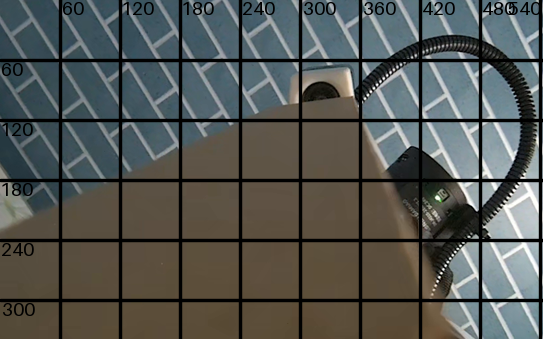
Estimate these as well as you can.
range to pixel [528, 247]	706 mm
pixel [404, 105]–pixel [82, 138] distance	486 mm
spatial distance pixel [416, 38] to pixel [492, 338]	457 mm
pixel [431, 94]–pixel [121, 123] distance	466 mm
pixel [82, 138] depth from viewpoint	668 mm
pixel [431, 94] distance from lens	683 mm
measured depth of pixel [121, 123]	668 mm
